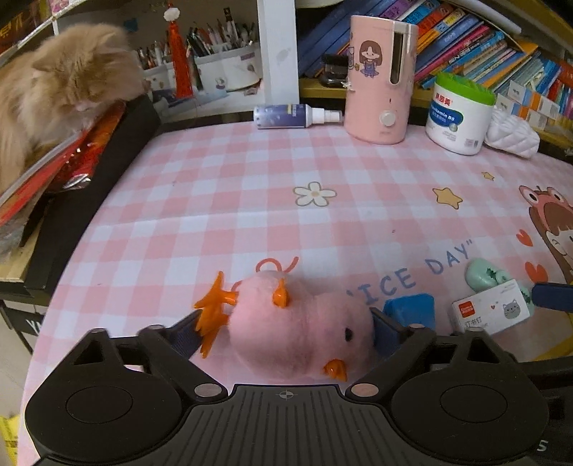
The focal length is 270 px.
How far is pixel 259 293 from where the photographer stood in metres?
0.118

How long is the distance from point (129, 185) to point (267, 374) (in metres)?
0.280

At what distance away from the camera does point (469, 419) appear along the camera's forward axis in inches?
1.63

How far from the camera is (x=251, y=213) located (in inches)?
9.18

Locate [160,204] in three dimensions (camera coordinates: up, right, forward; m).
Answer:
(0.044, -0.130, 0.250)

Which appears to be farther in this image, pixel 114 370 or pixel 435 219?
pixel 435 219

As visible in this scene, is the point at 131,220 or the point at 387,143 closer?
the point at 131,220

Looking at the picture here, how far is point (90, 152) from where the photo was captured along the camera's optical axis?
0.806ft

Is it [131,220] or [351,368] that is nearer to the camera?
[351,368]

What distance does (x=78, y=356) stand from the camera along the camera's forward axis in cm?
6.4

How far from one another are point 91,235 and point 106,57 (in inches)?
8.34

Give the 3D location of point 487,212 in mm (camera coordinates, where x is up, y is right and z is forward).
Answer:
(38, 213, 227)

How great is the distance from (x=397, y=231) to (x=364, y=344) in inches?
4.89

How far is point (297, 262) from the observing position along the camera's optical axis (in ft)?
0.643

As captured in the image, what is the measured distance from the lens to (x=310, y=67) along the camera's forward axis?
38.0cm

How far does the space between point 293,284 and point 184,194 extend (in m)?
0.187

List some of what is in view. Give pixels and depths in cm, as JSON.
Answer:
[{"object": "pink plush chick", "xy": [301, 322], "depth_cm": 11.5}]

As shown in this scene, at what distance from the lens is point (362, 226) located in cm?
21.8
